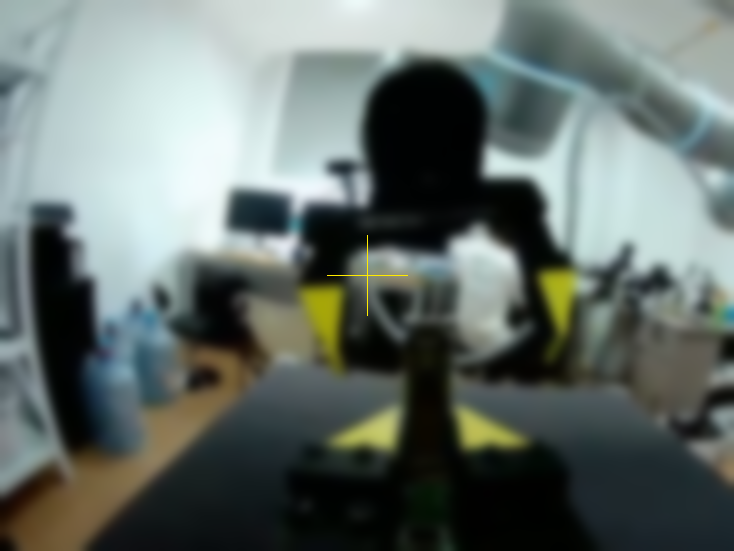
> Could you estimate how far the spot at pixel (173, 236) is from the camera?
Around 232 cm
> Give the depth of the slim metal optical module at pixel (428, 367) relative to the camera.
Around 10 cm
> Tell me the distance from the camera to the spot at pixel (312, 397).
Around 54 cm
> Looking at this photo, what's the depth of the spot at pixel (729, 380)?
Around 131 cm
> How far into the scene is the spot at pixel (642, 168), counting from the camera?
Around 234 cm
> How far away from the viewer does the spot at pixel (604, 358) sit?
Around 198 cm
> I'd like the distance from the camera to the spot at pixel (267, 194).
Around 278 cm
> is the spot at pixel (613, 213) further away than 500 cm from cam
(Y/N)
N
